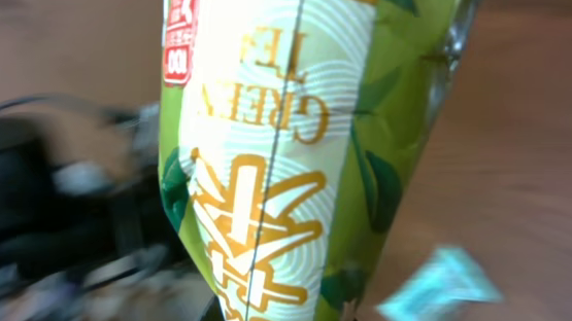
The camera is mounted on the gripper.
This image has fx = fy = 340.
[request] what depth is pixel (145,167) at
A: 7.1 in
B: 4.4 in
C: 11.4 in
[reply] C
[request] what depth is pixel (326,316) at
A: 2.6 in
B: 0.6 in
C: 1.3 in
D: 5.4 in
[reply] A
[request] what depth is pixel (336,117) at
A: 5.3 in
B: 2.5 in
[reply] B
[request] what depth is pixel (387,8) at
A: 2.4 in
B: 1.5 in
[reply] A
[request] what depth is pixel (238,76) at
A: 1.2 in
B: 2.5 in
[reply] B
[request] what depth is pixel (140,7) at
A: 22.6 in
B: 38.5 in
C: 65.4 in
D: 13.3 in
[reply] B
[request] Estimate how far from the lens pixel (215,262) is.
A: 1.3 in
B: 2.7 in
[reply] B
